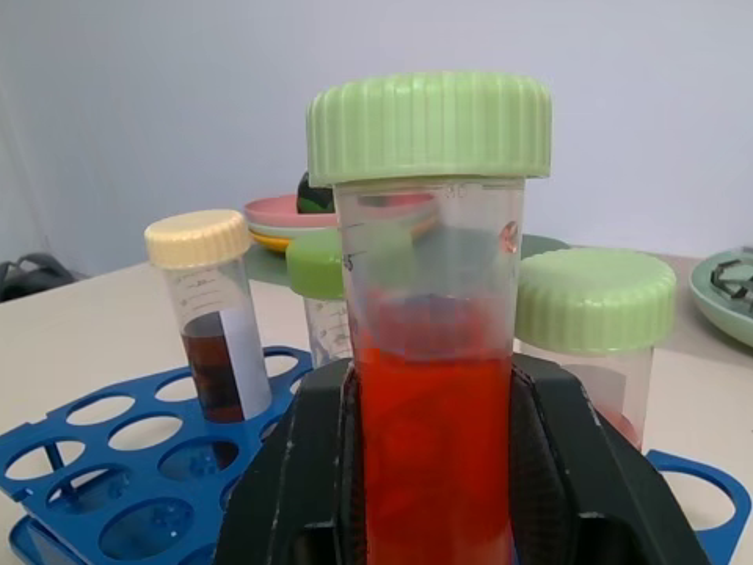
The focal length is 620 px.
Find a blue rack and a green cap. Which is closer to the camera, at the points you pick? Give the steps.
Blue rack: pixel (120, 529), depth ~ 19.0 cm
Green cap: pixel (413, 123), depth ~ 7.1 cm
Compare the depths: 7.1 < 19.0
Closer to the camera: green cap
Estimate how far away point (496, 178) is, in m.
0.075
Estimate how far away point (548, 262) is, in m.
0.129
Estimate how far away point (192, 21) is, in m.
0.778
